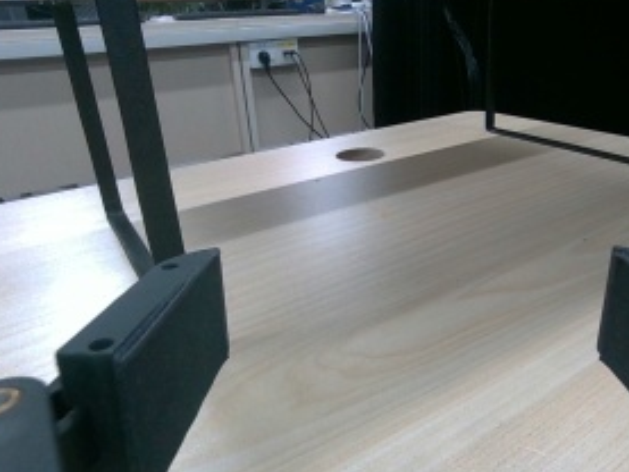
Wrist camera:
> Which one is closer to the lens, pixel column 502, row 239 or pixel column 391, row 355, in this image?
pixel column 391, row 355
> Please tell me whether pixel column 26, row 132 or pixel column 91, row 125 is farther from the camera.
pixel column 26, row 132
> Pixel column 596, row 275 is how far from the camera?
25.7 centimeters
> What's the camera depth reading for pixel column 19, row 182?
129.4 centimeters
